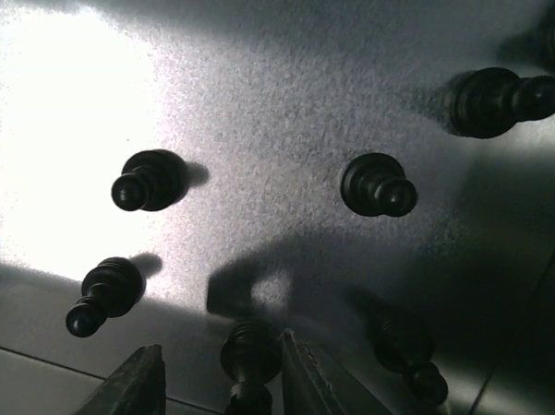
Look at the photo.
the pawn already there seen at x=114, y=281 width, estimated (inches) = 0.6
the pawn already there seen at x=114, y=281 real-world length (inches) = 0.9
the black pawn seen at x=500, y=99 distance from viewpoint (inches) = 3.2
